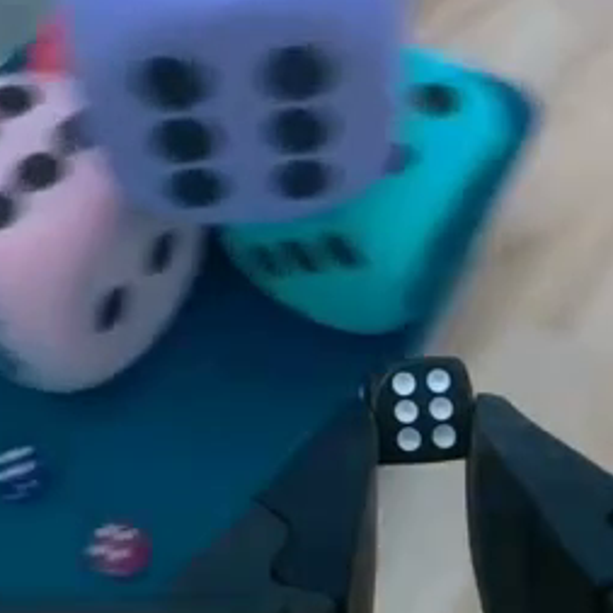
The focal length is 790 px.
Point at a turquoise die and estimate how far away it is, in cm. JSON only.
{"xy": [354, 262], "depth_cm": 25.7}
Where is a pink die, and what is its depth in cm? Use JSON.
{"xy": [3, 238], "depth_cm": 22.3}
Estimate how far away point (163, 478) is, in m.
0.269
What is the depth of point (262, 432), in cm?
27.9
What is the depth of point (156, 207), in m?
0.217
